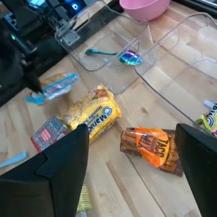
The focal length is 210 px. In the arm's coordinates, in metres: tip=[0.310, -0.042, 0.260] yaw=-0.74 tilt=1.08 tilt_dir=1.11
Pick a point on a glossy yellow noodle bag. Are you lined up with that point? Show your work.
Glossy yellow noodle bag: at (91, 112)
Spot straight below the gripper: (210, 215)
Error right in the image ≈ -0.185 m
Error up in the image ≈ 0.204 m
Image right, in the arm's axes = (cos(yaw), sin(yaw)) = (cos(-0.74), sin(-0.74)) = (0.738, -0.674)
Image up, in the arm's axes = (-sin(yaw), cos(yaw)) = (0.674, 0.738)
Move = error right * image right + error up * image up = -0.185 * (0.738, -0.674) + 0.204 * (0.674, 0.738) = (0.001, 0.275) m
Target = tip + move = (0.310, -0.042) + (0.001, 0.275) = (0.311, 0.233) m
Distance to move = sqrt(0.001^2 + 0.275^2) = 0.275 m
Lined up (within 0.02 m)? 0.275 >= 0.02, so no
